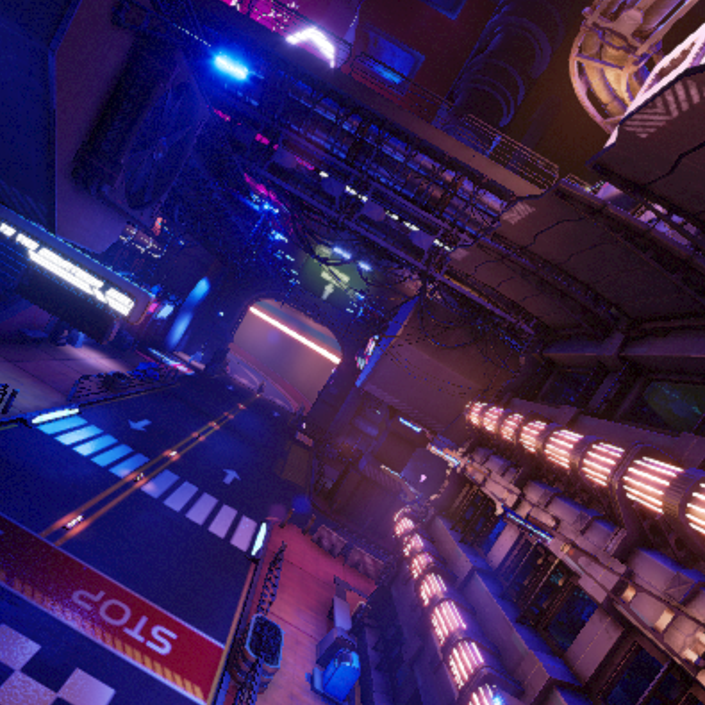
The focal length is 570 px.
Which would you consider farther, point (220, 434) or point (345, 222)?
point (220, 434)

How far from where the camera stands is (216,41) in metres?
27.2

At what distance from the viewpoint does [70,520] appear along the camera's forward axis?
16187 millimetres

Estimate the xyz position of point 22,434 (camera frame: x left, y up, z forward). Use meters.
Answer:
(12.37, -3.07, 19.79)

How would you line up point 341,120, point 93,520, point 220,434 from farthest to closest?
point 220,434 > point 341,120 > point 93,520

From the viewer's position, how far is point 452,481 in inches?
787

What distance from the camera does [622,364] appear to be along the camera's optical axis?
1477 cm

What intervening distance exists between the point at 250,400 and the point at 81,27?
48292 mm

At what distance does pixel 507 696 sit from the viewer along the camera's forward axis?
574 cm

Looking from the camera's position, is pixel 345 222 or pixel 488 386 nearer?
pixel 345 222

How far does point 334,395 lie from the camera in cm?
6426

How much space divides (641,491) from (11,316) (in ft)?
97.9

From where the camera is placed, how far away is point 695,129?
751 cm

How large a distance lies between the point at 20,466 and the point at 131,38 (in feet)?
42.9

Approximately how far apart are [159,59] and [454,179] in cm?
1633

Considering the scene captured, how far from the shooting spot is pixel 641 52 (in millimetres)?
23991

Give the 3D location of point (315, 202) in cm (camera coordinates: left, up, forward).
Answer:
(202, 714, 2861)

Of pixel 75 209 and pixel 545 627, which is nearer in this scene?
pixel 545 627

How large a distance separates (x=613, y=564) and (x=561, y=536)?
11.0 feet

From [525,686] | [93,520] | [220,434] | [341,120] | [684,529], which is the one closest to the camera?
[684,529]

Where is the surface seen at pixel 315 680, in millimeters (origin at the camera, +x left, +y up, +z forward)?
(1090, -9287, 15242)

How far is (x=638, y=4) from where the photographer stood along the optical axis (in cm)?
2223

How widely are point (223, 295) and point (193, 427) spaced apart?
30820 millimetres
